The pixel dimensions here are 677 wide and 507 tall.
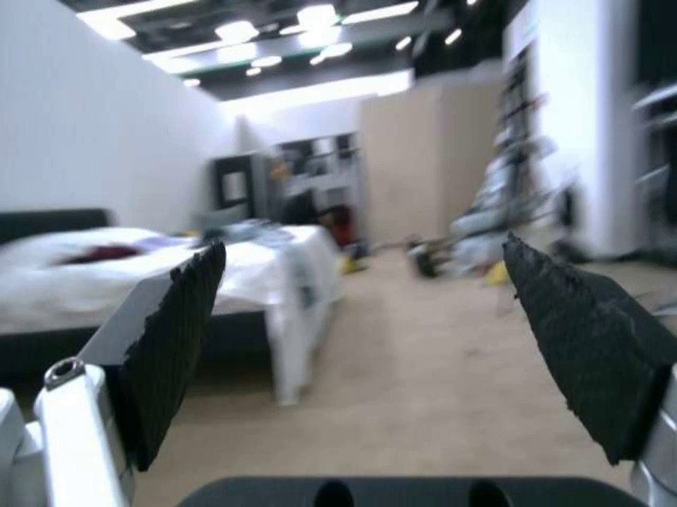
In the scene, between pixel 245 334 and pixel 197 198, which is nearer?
pixel 245 334

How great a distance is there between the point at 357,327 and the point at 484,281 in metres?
1.414

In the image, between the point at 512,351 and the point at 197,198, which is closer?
the point at 512,351

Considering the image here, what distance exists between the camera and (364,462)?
3.958 ft

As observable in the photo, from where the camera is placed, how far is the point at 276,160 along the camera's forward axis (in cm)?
554.5

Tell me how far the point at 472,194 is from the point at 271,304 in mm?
5142

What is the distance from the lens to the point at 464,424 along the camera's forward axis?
1336 mm

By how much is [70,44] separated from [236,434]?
323.3cm

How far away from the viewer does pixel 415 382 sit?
65.57 inches

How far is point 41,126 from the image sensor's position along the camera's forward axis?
8.977ft

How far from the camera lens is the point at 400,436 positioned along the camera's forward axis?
1.310 metres

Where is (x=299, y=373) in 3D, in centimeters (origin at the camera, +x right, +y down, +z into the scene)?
(-18.5, 43.2, 163.4)

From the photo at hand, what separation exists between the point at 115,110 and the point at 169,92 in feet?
3.707

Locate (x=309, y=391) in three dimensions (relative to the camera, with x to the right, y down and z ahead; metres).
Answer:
(-0.139, 0.515, 1.692)

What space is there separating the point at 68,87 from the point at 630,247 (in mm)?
5206

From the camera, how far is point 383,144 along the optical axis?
233.36 inches

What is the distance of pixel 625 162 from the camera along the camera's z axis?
120.63 inches

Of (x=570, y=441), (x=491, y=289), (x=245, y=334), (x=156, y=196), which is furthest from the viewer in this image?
(x=156, y=196)

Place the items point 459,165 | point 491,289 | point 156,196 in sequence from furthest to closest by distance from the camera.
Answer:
point 459,165
point 156,196
point 491,289

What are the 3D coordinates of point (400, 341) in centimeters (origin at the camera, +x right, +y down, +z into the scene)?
(38.9, 41.6, 215.2)

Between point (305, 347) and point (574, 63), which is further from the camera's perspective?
point (574, 63)

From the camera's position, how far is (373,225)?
6019 millimetres

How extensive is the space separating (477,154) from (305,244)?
4.597 meters
